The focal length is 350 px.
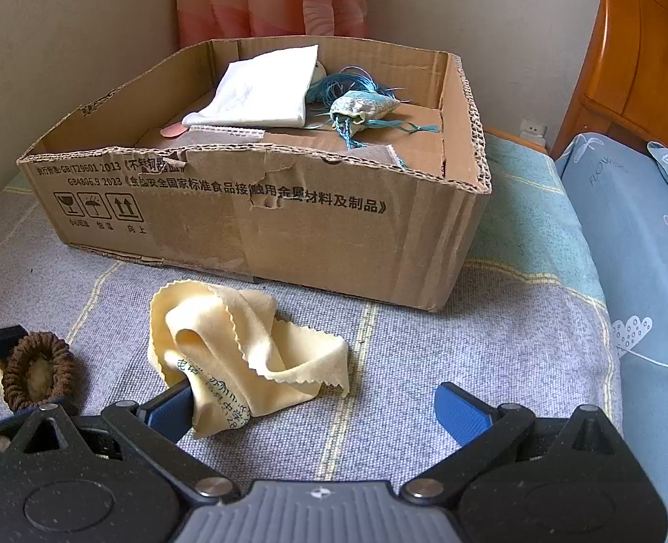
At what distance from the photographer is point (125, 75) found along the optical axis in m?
0.444

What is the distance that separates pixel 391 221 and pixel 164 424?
104 mm

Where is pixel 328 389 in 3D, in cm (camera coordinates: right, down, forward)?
(-0.2, 5.1, 14.8)

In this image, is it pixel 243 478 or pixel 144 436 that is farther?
pixel 243 478

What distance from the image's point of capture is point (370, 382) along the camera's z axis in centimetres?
15.1

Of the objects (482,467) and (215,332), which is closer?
(482,467)

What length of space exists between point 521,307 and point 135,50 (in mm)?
644

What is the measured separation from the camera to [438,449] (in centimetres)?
13.0

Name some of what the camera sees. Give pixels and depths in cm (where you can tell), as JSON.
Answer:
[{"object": "cardboard box", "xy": [332, 231], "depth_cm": 14.1}, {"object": "crumpled pale yellow cloth", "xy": [236, 355], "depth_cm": 11.6}, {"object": "white folded cloth", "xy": [265, 89], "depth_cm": 26.9}, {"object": "blue tasselled pouch", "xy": [361, 109], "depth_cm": 24.4}, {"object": "scrunchie", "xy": [40, 372], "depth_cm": 12.1}, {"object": "wooden headboard", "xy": [658, 63]}]

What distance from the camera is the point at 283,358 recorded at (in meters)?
0.137

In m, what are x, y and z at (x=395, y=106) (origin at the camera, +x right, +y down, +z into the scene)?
(0.052, -0.140, 0.276)

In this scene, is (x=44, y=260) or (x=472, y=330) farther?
(x=44, y=260)

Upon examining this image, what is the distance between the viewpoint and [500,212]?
23.2cm

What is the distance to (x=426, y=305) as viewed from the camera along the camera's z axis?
16.2 cm

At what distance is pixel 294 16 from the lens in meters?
0.515

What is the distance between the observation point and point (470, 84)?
87.9cm

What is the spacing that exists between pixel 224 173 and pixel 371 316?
94 mm

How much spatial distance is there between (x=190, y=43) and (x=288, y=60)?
0.427 m
